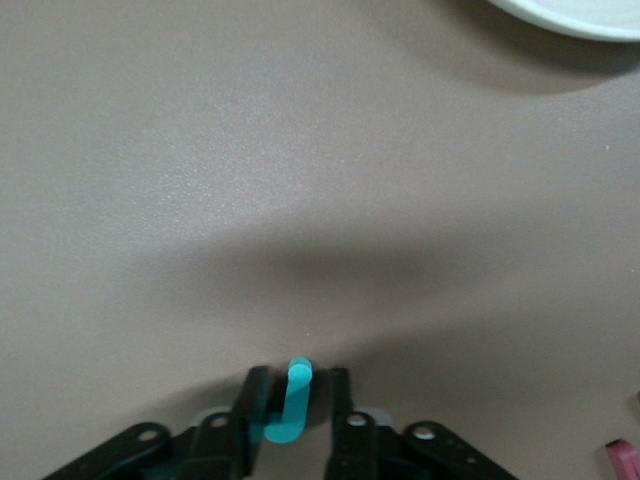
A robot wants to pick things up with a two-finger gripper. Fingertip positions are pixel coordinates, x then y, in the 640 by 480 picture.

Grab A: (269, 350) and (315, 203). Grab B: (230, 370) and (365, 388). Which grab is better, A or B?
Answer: B

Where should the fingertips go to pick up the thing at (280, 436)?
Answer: [[248, 390], [334, 405]]

